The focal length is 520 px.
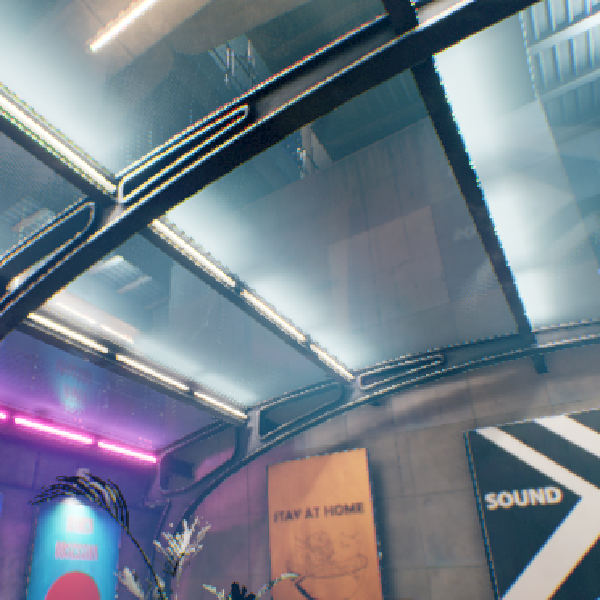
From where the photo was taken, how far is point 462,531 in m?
10.8

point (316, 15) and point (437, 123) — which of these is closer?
point (437, 123)

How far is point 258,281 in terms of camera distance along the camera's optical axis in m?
16.8

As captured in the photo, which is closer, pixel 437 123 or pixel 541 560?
pixel 437 123

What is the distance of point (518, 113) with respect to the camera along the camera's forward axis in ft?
49.0

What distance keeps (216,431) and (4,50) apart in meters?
9.85

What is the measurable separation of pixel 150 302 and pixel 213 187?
25.5ft

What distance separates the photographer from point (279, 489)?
12186mm

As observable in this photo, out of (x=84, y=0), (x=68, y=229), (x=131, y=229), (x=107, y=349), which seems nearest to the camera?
(x=131, y=229)

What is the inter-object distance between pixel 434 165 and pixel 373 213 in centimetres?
199

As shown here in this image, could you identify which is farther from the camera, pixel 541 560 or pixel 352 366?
pixel 352 366

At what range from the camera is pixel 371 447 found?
1254 centimetres

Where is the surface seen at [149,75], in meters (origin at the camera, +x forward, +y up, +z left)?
(12.72, 5.23, 3.66)

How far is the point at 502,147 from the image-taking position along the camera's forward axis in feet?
48.2

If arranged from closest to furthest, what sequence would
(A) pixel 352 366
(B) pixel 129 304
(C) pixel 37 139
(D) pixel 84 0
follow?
(C) pixel 37 139
(D) pixel 84 0
(A) pixel 352 366
(B) pixel 129 304

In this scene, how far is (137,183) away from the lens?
6241 millimetres

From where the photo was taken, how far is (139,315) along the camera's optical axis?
23.5 meters

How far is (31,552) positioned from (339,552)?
6.88 m

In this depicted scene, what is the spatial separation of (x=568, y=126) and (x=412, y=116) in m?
4.74

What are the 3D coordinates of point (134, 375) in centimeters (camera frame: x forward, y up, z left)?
(952, -147, 321)

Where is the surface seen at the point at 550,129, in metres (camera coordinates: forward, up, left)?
(17.71, 4.93, -7.38)

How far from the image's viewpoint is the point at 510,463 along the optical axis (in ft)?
33.6

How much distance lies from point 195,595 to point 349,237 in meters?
11.0
